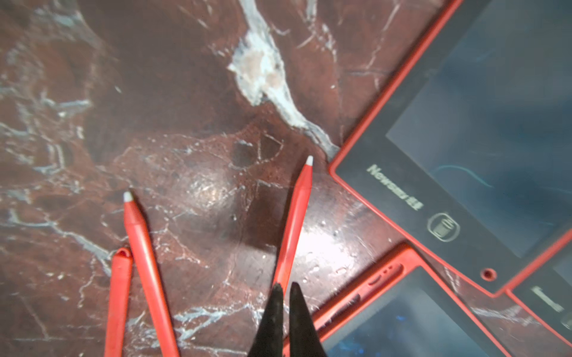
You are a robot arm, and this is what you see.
required lateral move for the red stylus near [135, 226] = left
required lateral move for the tablet near [455, 156] = right
Cam-frame end effector up/down to face the tablet near [455, 156] = up
